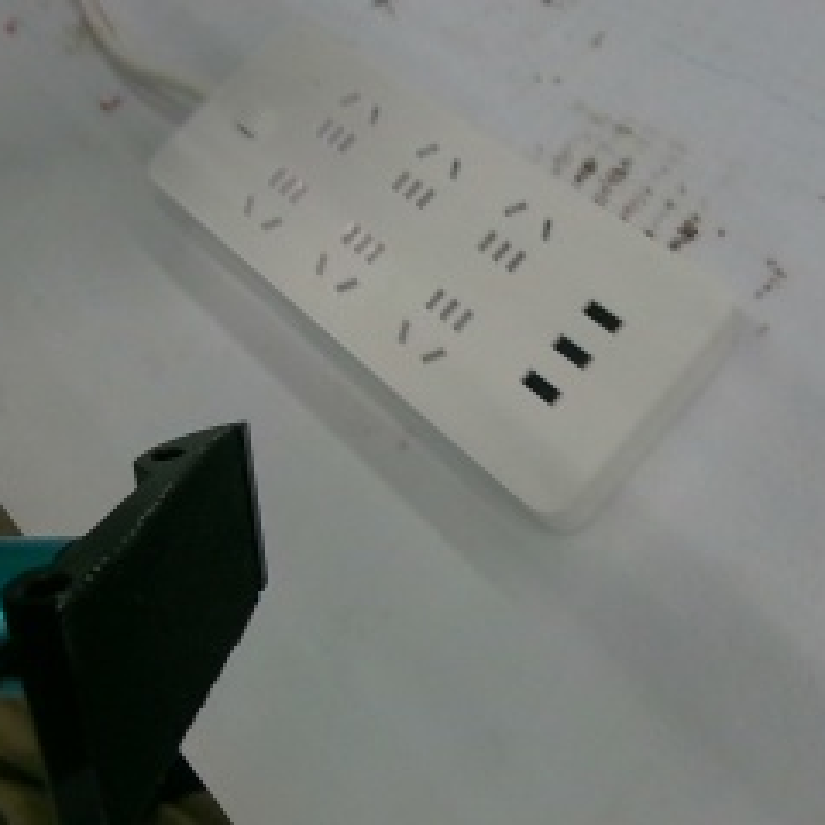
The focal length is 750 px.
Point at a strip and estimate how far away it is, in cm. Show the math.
Location: (458, 259)
Edges: (353, 355), (518, 156)
Apparent span = √((518 - 353)² + (355 - 156)²) = 259 px
Actual span ≈ 8.5 cm
Depth = focal length · actual span / apparent span = 750 · 8.5 / 259 = 24.6 cm
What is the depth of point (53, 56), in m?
0.367
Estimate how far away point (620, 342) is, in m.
0.217
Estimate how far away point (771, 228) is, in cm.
24.9
